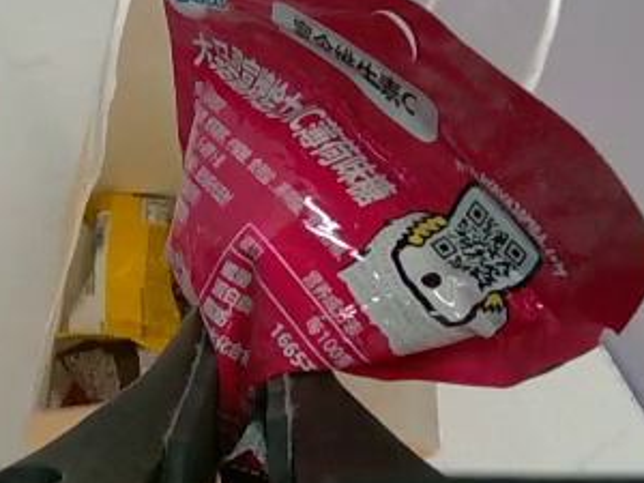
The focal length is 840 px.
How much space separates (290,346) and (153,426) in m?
0.029

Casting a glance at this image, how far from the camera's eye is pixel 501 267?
11.7 cm

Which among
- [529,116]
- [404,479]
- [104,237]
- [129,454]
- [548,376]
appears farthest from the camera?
[548,376]

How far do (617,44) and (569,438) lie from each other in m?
0.257

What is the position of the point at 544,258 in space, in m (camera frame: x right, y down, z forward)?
(0.030, 0.002, 0.117)

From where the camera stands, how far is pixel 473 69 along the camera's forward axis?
4.61 inches

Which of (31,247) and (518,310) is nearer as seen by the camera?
(518,310)

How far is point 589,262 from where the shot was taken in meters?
0.116

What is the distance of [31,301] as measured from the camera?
0.481 m

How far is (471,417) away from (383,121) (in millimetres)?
453

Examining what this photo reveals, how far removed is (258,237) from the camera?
0.120 m

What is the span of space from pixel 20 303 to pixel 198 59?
0.387 meters

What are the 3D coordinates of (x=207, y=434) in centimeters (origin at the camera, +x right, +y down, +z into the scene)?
(-1.5, 2.6, 11.1)

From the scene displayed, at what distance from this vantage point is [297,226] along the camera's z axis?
4.66 inches

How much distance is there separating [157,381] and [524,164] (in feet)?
0.187

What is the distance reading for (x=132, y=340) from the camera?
471 millimetres

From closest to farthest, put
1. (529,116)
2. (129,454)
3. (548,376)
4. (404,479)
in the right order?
(404,479)
(129,454)
(529,116)
(548,376)

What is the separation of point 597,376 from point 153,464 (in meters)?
0.558

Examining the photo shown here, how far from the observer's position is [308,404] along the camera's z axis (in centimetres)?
9.8

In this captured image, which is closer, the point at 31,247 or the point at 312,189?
the point at 312,189

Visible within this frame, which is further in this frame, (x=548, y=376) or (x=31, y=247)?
(x=548, y=376)

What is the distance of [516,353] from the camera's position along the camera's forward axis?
4.63 inches

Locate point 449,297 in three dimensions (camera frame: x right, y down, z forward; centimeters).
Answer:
(1.7, 0.8, 11.6)
